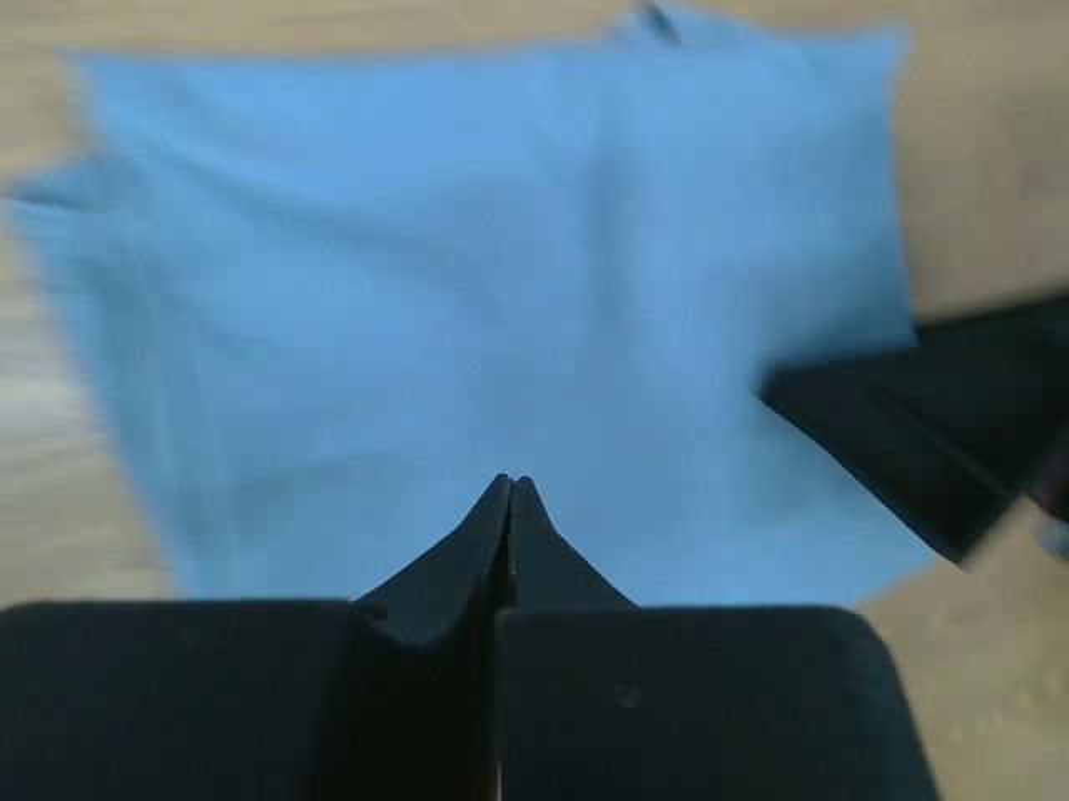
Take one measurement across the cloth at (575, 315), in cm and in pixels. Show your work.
Real size ≈ 30.7 cm
Edges: (71, 341), (907, 298)
Apparent size = sqrt((907 - 71)^2 + (341 - 298)^2) = 837 px
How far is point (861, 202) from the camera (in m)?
0.265
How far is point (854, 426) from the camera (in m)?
0.194
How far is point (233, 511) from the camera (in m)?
0.210
